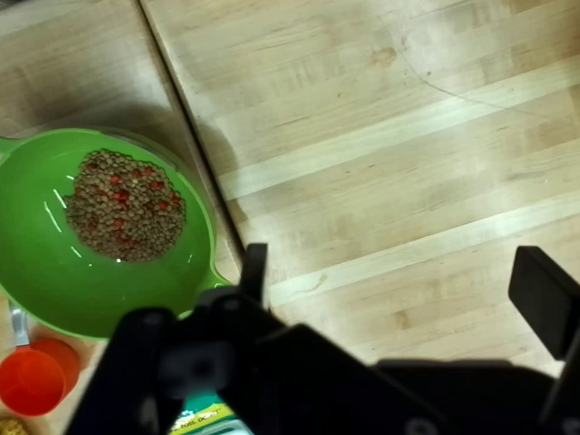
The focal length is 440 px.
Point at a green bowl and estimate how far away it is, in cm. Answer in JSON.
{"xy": [73, 286], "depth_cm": 41.4}
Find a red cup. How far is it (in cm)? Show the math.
Pixel: (38, 372)
Edges: (13, 351), (61, 399)
Size in pixels = √((61 - 13)² + (399 - 351)²) = 68 px
Physical size ≈ 7.0 cm
Depth = focal length · physical size / size in pixels = 440 · 7.0 / 68 = 45.3 cm
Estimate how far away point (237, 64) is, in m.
0.397
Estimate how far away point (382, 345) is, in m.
0.515
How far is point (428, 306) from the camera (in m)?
0.500
